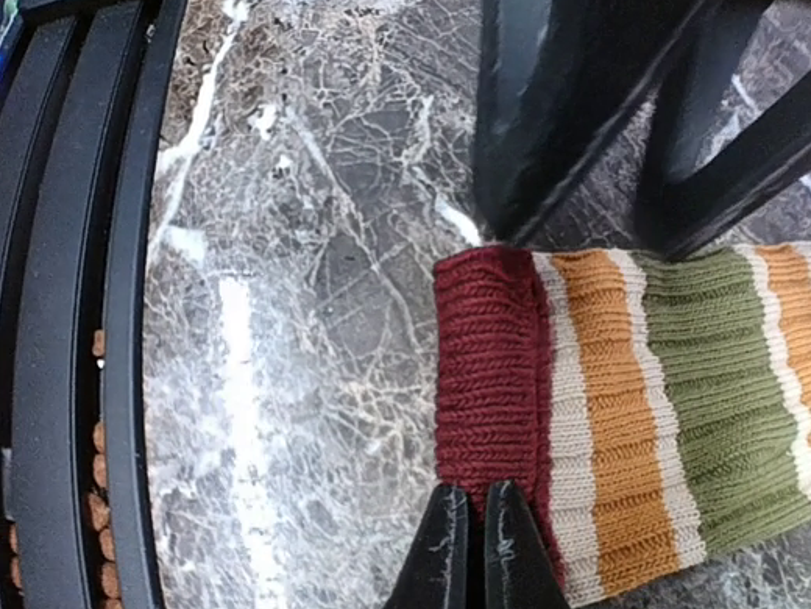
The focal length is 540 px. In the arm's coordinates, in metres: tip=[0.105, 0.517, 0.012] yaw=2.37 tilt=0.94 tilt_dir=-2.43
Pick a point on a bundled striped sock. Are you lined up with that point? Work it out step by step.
Bundled striped sock: at (674, 411)
Where the gripper would land if lowered vertically: (477, 508)
Gap right in the picture ~ 0.044 m
Gap up in the picture ~ 0.019 m
Picture right, in the arm's axes = (cos(yaw), sin(yaw)) = (cos(2.37), sin(2.37)) = (-0.717, 0.697)
Picture up, in the arm's axes = (-sin(yaw), cos(yaw)) = (-0.697, -0.717)
Move = gap right * picture right + gap up * picture up = 0.044 * (-0.717, 0.697) + 0.019 * (-0.697, -0.717) = (-0.045, 0.017) m
New position = tip + move = (0.105, 0.517) + (-0.045, 0.017) = (0.060, 0.534) m
Distance to move = sqrt((-0.045)**2 + 0.017**2) = 0.048 m
Lined up (within 0.02 m)? 0.048 >= 0.02, so no
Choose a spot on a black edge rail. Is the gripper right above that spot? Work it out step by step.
Black edge rail: at (131, 211)
Where the gripper would land if lowered vertically: (477, 508)
Gap right in the picture ~ -0.090 m
Gap up in the picture ~ 0.066 m
Picture right, in the arm's axes = (cos(yaw), sin(yaw)) = (cos(2.37), sin(2.37)) = (-0.717, 0.697)
Picture up, in the arm's axes = (-sin(yaw), cos(yaw)) = (-0.697, -0.717)
Move = gap right * picture right + gap up * picture up = -0.090 * (-0.717, 0.697) + 0.066 * (-0.697, -0.717) = (0.019, -0.110) m
New position = tip + move = (0.105, 0.517) + (0.019, -0.110) = (0.124, 0.407) m
Distance to move = sqrt(0.019**2 + (-0.110)**2) = 0.112 m
Lined up (within 0.02 m)? 0.112 >= 0.02, so no
